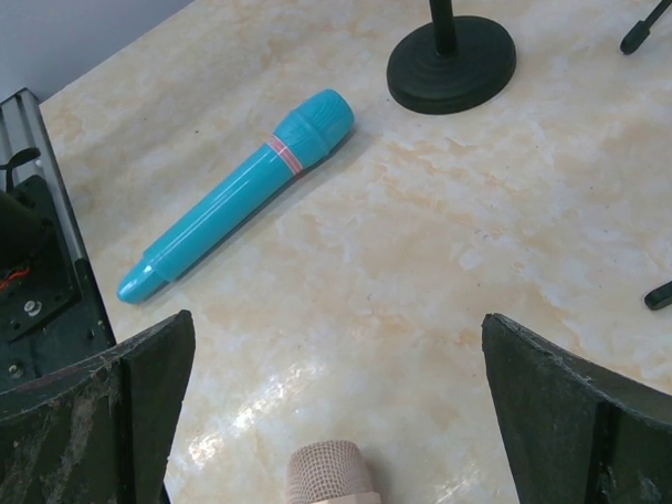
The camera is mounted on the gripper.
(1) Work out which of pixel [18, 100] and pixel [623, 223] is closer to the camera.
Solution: pixel [623, 223]
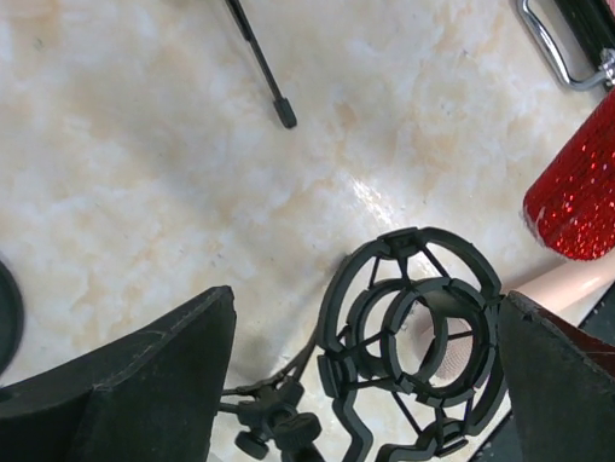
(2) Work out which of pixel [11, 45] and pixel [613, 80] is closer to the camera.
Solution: pixel [11, 45]
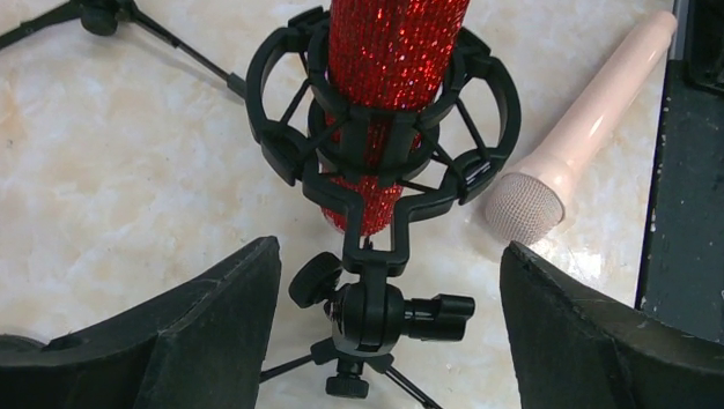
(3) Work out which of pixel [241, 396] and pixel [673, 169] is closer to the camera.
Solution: pixel [241, 396]
